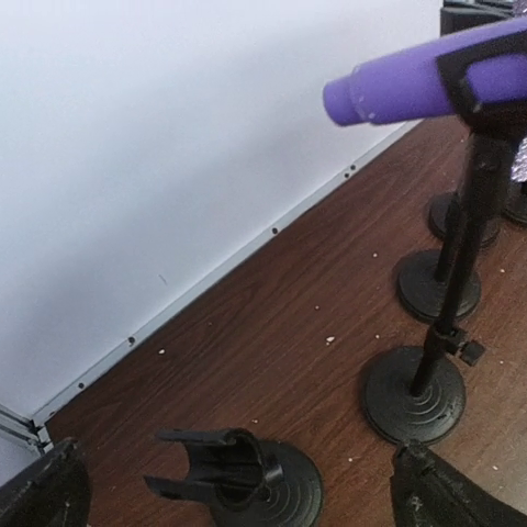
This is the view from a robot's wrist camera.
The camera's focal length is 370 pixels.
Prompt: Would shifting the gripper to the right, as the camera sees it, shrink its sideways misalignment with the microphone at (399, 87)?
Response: yes

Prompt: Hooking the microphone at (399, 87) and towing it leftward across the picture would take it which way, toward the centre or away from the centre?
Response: toward the centre

